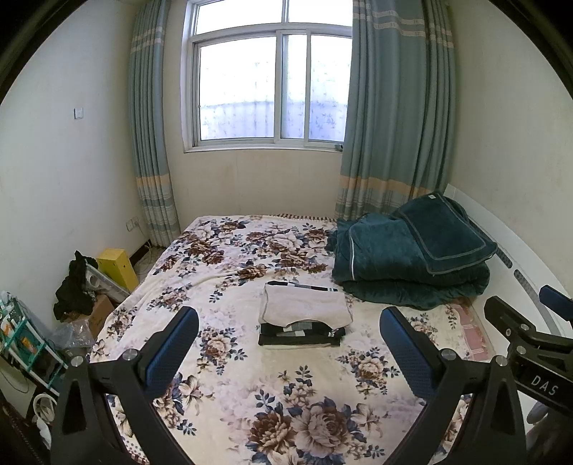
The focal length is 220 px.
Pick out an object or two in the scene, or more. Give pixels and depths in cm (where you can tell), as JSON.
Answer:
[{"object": "floral blanket", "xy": [250, 386], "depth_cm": 50.8}, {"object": "yellow box", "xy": [116, 267], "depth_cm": 110.0}, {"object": "pillow", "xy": [449, 231], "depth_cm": 72.3}, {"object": "green rack", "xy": [25, 343]}]

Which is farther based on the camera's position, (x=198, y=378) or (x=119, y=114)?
(x=119, y=114)

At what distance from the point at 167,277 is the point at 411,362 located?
1002mm

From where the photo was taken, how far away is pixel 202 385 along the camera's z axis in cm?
48.6

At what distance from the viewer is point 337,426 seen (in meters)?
0.405

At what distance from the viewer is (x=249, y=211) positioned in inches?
63.02

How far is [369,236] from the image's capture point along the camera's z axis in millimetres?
879

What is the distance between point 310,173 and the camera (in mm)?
1404

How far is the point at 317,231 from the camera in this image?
1243mm

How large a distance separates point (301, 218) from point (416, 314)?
89.0 centimetres

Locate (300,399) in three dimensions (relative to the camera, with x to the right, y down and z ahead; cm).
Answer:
(3.2, 42.8, 48.1)

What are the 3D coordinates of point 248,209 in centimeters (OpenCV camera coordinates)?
(-29.8, -23.2, 159.4)

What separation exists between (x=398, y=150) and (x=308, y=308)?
1171 millimetres

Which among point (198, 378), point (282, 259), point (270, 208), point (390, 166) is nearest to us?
point (198, 378)

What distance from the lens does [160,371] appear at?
0.075m

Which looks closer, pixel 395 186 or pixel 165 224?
pixel 395 186

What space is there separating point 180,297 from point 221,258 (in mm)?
294

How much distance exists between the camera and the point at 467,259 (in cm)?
60.2
